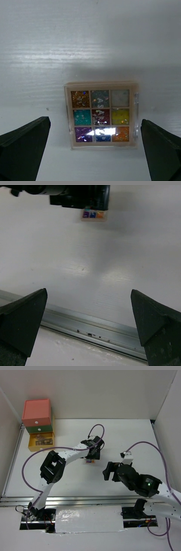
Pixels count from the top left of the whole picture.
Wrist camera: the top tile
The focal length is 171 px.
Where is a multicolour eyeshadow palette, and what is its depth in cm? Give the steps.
Position in the image: (101, 115)
Opposite edges: (67, 116), (137, 115)
Size in pixels = sqrt((137 - 67)^2 + (116 - 115)^2) = 70 px
Real size ≈ 7.0 cm
Distance from the camera = focal length * real size / size in pixels = 171 * 7.0 / 70 = 17.1 cm
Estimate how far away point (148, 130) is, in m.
0.128
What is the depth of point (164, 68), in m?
0.157
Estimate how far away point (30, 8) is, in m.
0.150
